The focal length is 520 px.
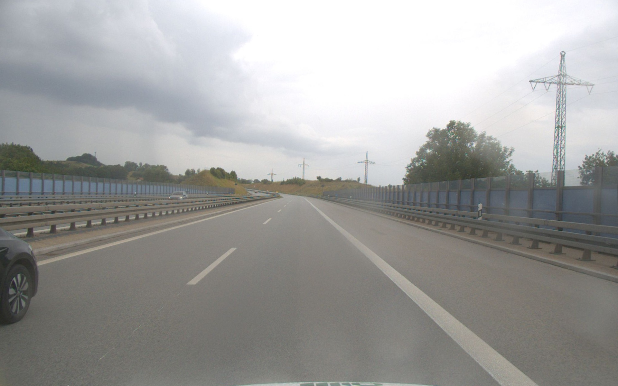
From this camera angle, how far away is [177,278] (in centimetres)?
918

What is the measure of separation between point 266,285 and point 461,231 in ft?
46.2

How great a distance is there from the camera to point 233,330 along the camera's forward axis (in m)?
5.83

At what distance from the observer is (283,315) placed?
6.57 metres

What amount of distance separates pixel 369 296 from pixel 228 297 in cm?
210

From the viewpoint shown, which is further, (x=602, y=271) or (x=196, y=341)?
(x=602, y=271)

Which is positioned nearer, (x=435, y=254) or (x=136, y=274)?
(x=136, y=274)

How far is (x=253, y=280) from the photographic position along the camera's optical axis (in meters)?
9.08

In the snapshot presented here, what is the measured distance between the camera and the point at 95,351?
494cm

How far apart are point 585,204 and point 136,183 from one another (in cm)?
6455

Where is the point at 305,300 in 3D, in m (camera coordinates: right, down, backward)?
(-0.12, 1.51, -7.44)

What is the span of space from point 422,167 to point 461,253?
35292mm

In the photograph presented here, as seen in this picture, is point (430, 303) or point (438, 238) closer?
point (430, 303)

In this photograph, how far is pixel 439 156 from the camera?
43730mm

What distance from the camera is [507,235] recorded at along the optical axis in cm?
1877

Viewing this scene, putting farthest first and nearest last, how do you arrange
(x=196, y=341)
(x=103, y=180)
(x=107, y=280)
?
(x=103, y=180) → (x=107, y=280) → (x=196, y=341)

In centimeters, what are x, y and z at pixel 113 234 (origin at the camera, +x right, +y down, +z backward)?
(-662, 140, -1720)

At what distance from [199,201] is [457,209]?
19.7m

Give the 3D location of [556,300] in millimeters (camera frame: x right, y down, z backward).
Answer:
(3572, 1561, -7674)

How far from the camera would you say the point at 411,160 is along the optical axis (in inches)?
1926

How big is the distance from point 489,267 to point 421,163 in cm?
3850

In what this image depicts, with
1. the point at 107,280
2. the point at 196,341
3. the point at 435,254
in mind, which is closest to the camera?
the point at 196,341

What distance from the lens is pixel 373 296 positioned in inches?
305
